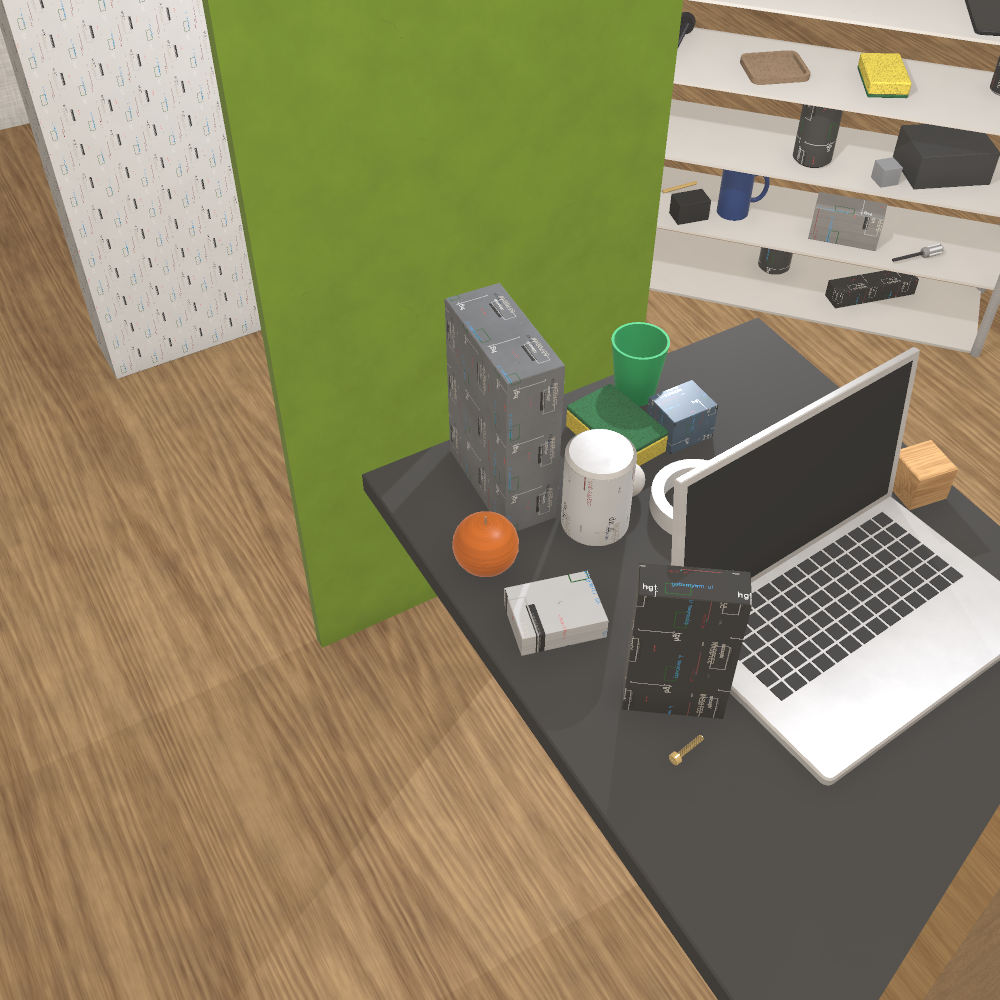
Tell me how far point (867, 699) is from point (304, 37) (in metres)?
0.875

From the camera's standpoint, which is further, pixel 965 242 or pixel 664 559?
pixel 965 242

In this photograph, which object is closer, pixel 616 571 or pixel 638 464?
pixel 616 571

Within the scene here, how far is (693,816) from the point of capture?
107.3cm

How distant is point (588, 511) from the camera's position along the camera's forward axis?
4.092 feet

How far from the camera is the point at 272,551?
82.28 inches

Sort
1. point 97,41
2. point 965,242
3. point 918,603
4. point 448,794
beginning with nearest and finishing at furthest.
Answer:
point 918,603, point 448,794, point 97,41, point 965,242

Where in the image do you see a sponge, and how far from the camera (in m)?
(619, 419), 1.378 m

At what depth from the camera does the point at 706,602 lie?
3.339ft

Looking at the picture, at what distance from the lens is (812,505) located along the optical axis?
1232 mm

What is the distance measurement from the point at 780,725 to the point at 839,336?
5.063 feet

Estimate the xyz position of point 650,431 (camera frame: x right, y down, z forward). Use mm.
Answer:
(171, -78, 1364)

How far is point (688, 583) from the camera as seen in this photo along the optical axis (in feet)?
3.375

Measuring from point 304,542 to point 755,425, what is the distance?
0.696 m

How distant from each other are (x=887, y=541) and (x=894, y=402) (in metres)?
0.154

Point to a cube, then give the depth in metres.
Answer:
(923, 475), 1.296 metres

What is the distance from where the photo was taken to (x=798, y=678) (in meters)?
1.159

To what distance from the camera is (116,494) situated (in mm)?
2181

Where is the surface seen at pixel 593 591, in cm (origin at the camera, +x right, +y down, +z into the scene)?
(9.4, 9.2, 121.1)
